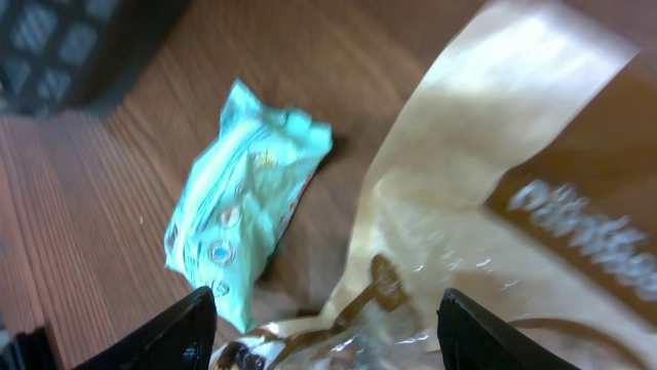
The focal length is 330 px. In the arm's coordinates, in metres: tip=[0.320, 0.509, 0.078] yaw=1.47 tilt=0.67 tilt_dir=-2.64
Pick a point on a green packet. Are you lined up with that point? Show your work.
Green packet: pixel (252, 173)
Going straight down, the gripper lands at: (384, 272)
Offset right in the image ≈ -0.053 m
Offset up in the image ≈ 0.046 m
Image right, in the arm's axes = (cos(yaw), sin(yaw)) = (cos(1.47), sin(1.47)) = (0.101, 0.995)
Image up, in the arm's axes = (-sin(yaw), cos(yaw)) = (-0.995, 0.101)
Move = offset right × image right + offset up × image up = -0.053 × (0.101, 0.995) + 0.046 × (-0.995, 0.101) = (-0.051, -0.048) m
New position = tip + move = (0.320, 0.509) + (-0.051, -0.048) = (0.269, 0.461) m
Distance to move = √((-0.051)² + (-0.048)²) = 0.070 m
Lined up (within 0.02 m)? 0.070 ≥ 0.02, so no
